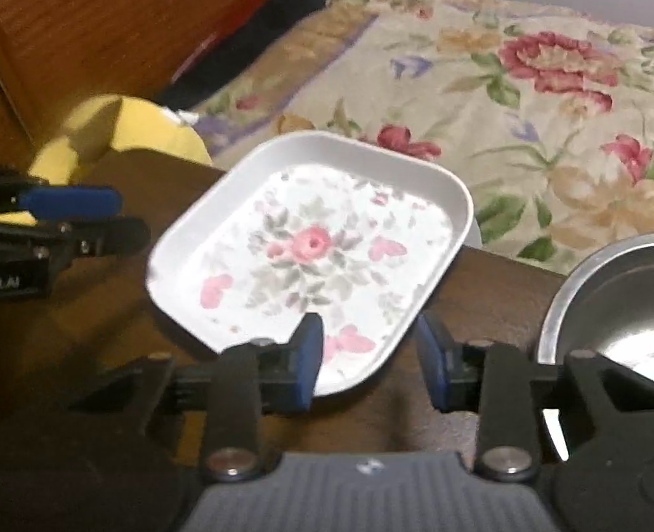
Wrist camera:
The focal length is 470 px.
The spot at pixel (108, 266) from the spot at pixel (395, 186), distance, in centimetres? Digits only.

18.8

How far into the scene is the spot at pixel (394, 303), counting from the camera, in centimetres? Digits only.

21.9

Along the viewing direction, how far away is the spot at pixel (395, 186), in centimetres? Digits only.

26.1

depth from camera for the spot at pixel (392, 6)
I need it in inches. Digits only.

38.8

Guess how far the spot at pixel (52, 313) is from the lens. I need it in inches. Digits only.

10.4

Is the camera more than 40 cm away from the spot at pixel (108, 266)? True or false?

False

